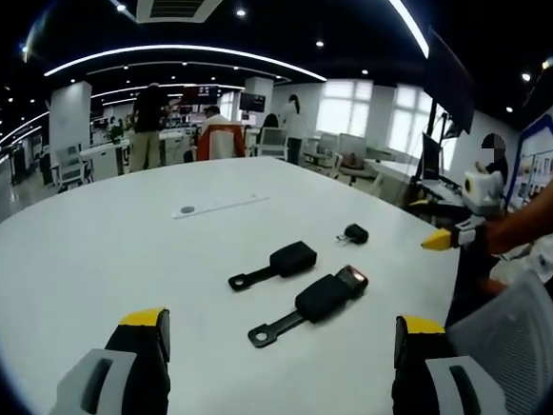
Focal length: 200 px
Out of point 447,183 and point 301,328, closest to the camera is point 301,328.
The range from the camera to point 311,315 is 9 inches.
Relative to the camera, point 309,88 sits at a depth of 213 inches.
